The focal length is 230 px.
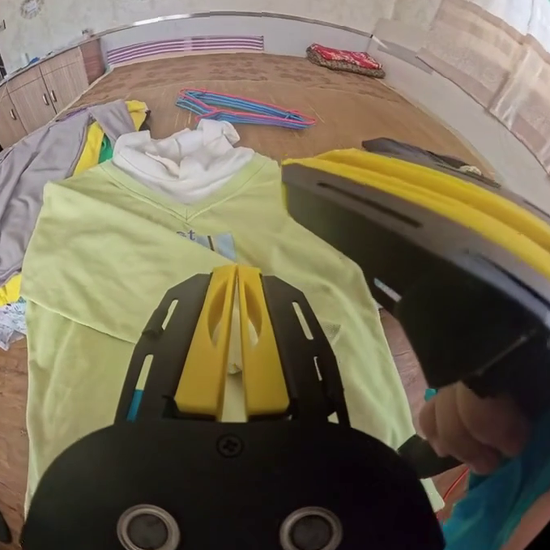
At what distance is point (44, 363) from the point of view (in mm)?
231

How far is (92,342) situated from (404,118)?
5.379 feet

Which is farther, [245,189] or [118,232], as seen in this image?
[245,189]

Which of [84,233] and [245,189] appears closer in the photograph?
[84,233]

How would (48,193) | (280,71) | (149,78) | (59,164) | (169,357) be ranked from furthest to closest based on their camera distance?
1. (280,71)
2. (149,78)
3. (59,164)
4. (48,193)
5. (169,357)

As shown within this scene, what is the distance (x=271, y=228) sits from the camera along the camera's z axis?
42.4 cm

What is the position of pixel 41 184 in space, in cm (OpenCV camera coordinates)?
(-60.6, -24.0, 36.2)

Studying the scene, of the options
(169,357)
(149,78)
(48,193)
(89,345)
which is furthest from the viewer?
(149,78)

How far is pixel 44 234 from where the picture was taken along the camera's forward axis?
0.954 ft

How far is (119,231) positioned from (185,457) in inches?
16.68

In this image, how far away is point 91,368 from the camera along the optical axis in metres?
0.233

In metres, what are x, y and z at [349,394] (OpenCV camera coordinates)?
(0.096, 0.146, 0.257)

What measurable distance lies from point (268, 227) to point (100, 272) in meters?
0.318

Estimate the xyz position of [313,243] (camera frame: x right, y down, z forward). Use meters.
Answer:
(0.073, -0.058, 0.422)

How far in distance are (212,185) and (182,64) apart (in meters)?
1.717

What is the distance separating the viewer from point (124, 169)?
42.3 centimetres

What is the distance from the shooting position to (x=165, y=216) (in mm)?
397

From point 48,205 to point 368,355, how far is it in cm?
66.6

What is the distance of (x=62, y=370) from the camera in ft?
0.726

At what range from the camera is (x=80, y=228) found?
325mm

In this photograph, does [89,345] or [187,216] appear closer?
[89,345]

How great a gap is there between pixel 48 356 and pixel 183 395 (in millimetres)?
395

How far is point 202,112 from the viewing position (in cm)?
67.4
